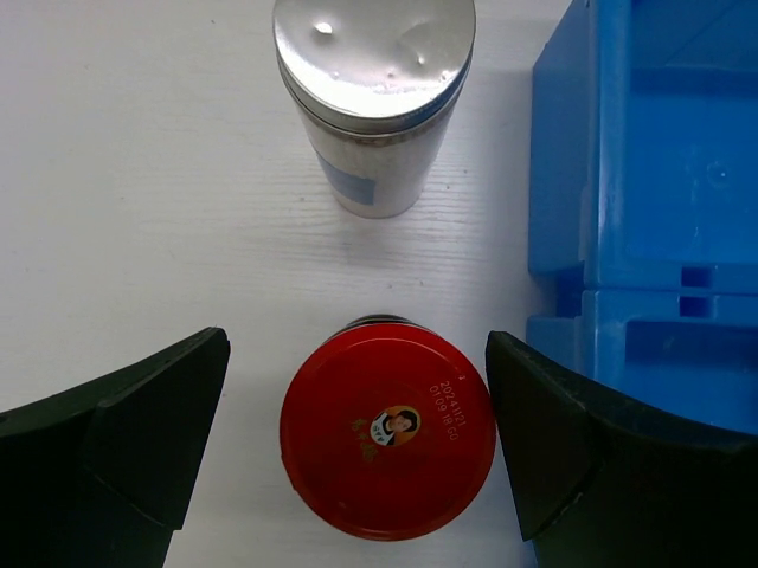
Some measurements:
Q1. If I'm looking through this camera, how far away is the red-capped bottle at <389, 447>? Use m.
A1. 0.138 meters

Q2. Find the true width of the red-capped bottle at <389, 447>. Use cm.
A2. 6.4 centimeters

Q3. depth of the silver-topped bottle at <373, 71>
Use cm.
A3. 12.7 centimeters

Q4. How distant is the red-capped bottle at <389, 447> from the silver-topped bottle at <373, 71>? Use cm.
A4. 10.8 centimeters

